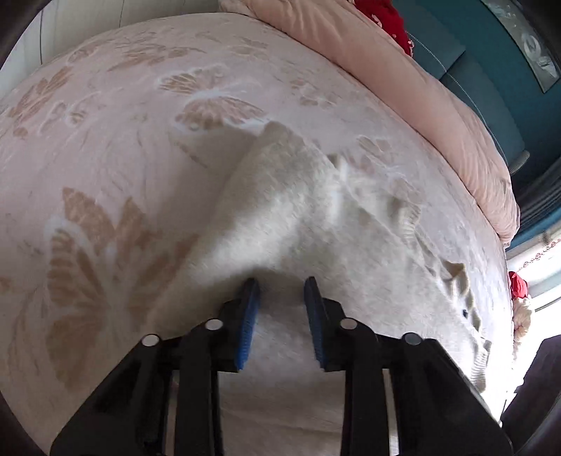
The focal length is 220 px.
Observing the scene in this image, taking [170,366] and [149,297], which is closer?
[170,366]

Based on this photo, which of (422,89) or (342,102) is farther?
(422,89)

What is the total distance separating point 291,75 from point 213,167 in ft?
0.79

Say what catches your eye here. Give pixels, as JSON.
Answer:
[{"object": "bed", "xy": [105, 104]}]

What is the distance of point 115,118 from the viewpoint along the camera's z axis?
0.401 feet

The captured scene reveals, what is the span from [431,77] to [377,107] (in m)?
0.37

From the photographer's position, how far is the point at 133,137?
4.94 inches

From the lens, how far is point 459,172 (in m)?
0.56

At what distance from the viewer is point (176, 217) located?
122 millimetres

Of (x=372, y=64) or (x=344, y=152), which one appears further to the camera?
(x=372, y=64)

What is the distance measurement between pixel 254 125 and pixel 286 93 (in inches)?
3.94

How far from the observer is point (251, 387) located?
0.10 m

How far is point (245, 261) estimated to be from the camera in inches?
4.58

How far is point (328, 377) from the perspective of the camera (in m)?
0.12

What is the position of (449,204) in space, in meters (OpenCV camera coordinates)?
(0.372, -0.055, 0.366)

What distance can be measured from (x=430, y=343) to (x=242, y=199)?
0.394ft

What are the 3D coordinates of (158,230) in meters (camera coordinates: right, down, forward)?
(-0.071, 0.001, 0.113)

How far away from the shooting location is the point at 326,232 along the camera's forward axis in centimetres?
14.5
